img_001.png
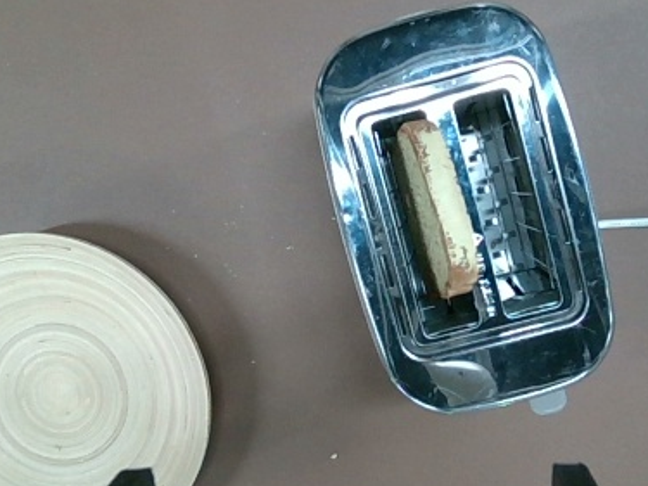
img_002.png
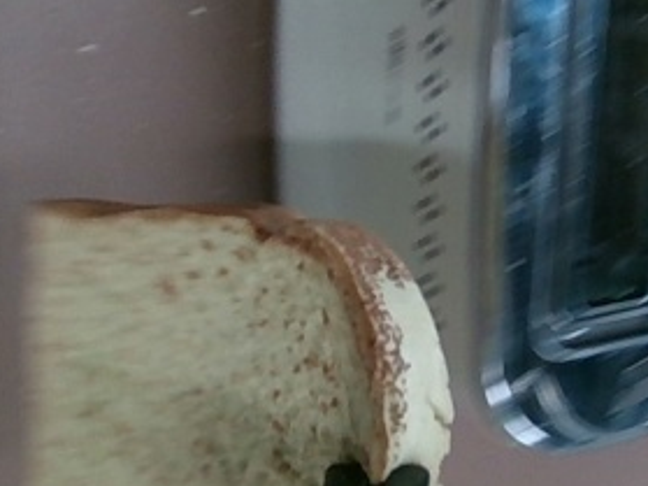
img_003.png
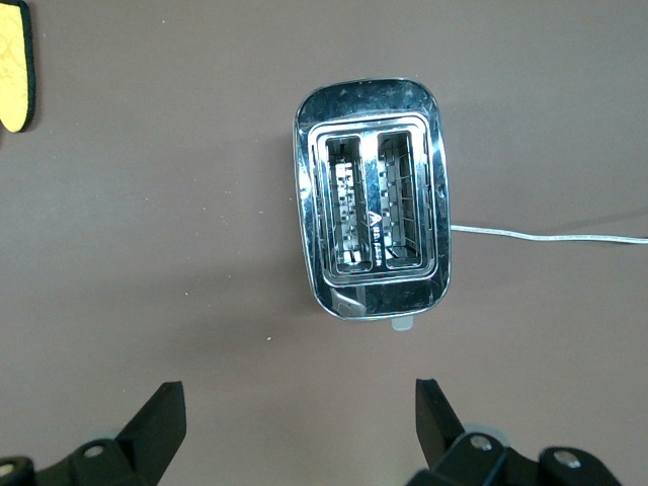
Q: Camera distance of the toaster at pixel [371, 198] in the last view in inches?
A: 15.8 inches
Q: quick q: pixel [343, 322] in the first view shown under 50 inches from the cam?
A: yes
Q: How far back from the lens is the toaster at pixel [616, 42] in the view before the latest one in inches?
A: 10.4 inches
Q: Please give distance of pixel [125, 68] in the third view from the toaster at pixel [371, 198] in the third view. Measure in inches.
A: 17.1 inches
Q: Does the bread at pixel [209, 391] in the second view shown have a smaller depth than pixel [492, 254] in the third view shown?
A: yes
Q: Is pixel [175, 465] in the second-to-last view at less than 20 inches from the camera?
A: yes
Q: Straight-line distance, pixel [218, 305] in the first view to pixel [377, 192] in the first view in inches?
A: 10.4 inches
